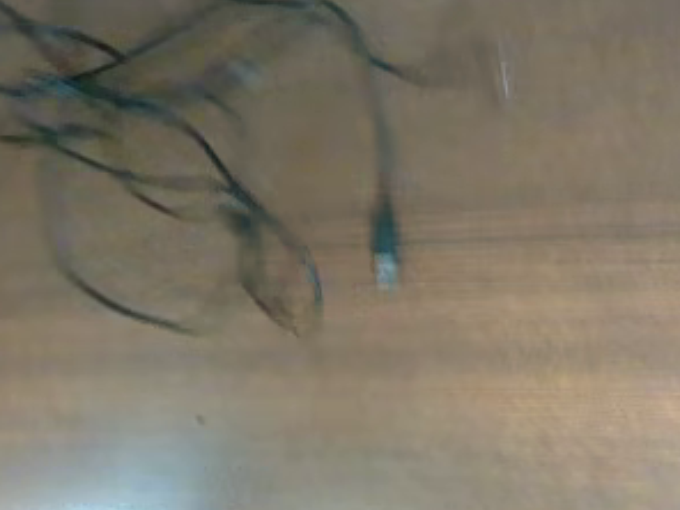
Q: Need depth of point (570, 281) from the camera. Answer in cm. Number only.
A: 41.1
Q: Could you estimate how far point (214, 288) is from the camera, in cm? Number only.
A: 51.6
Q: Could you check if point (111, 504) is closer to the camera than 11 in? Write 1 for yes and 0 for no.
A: 0
